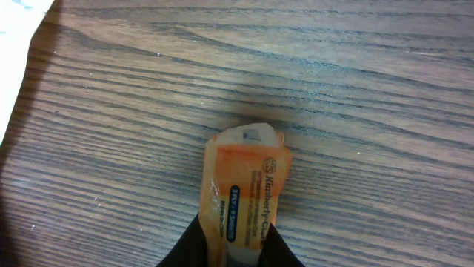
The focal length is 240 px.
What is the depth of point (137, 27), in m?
0.12
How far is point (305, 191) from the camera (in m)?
0.12
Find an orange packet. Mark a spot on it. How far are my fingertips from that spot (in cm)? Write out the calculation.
Where the fingertips would meet: at (234, 220), depth ≈ 9.5 cm
Orange packet: at (247, 156), depth ≈ 6.5 cm
Ahead = object depth − fingertip depth = 6.5 − 9.5 = -3.0 cm
Right of the fingertips ≈ 0.4 cm
Down from the fingertips ≈ -2.9 cm
Total distance = √(ahead² + right² + down²) = √((-3.0)² + 0.4² + (-2.9)²) = 4.2 cm
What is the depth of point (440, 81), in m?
0.11
